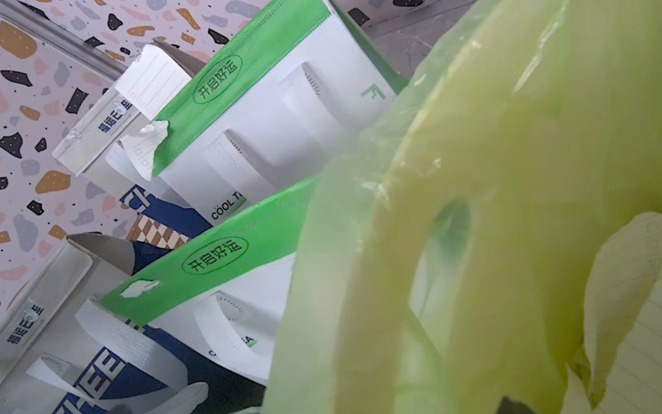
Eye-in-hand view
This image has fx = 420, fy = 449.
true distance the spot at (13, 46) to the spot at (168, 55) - 60 centimetres
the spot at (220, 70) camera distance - 30 centimetres
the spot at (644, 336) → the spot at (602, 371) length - 2 centimetres
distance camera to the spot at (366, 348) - 11 centimetres
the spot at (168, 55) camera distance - 38 centimetres
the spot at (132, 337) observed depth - 39 centimetres
